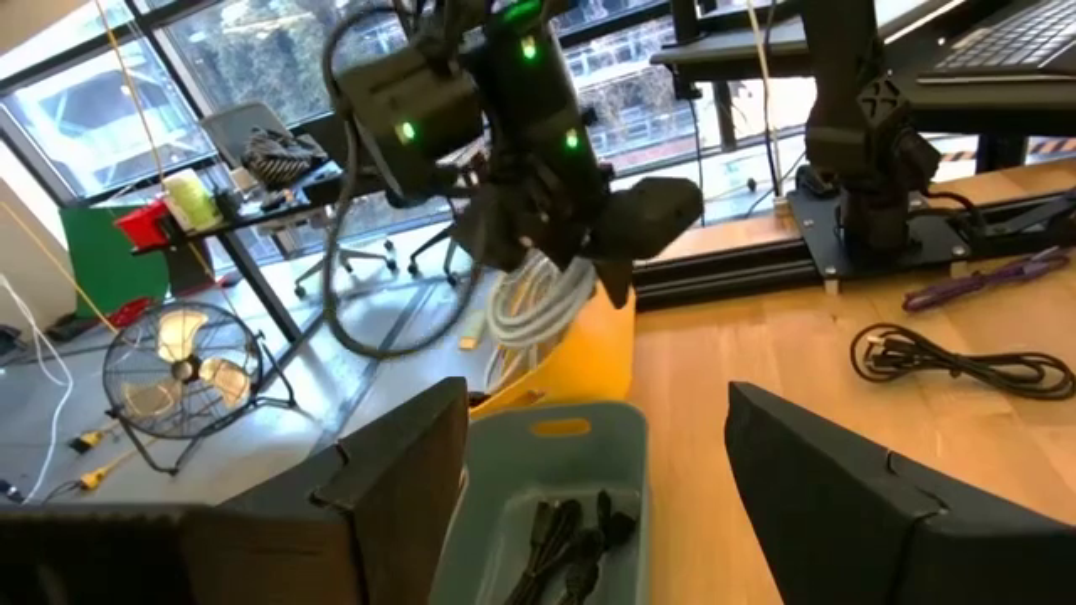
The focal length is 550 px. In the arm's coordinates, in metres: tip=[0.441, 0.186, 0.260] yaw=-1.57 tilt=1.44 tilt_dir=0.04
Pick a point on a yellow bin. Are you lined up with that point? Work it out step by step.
Yellow bin: at (584, 372)
Spot straight below the gripper: below the image
Error right in the image ≈ -0.034 m
Error up in the image ≈ 0.278 m
Image right, in the arm's axes = (cos(yaw), sin(yaw)) = (cos(-1.57), sin(-1.57)) = (0.001, -1.000)
Image up, in the arm's axes = (-sin(yaw), cos(yaw)) = (1.000, 0.001)
Move = error right * image right + error up * image up = -0.034 * (0.001, -1.000) + 0.278 * (1.000, 0.001) = (0.278, 0.034) m
Goal = tip + move = (0.441, 0.186) + (0.278, 0.034) = (0.719, 0.220) m
Length of the move = sqrt(0.278^2 + 0.034^2) = 0.280 m
Lined up (within 0.02 m)? 0.280 >= 0.02, so no
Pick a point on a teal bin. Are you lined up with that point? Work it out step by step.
Teal bin: at (550, 452)
Spot straight below the gripper: below the image
Error right in the image ≈ -0.073 m
Error up in the image ≈ 0.231 m
Image right, in the arm's axes = (cos(yaw), sin(yaw)) = (cos(-1.57), sin(-1.57)) = (0.001, -1.000)
Image up, in the arm's axes = (-sin(yaw), cos(yaw)) = (1.000, 0.001)
Move = error right * image right + error up * image up = -0.073 * (0.001, -1.000) + 0.231 * (1.000, 0.001) = (0.231, 0.073) m
Goal = tip + move = (0.441, 0.186) + (0.231, 0.073) = (0.672, 0.259) m
Length of the move = sqrt(0.231^2 + 0.073^2) = 0.242 m
Lined up (within 0.02 m)? 0.242 >= 0.02, so no
